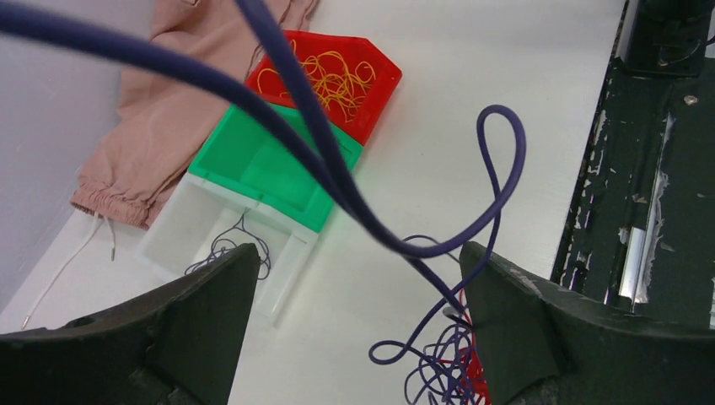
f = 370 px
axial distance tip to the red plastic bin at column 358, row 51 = 37cm
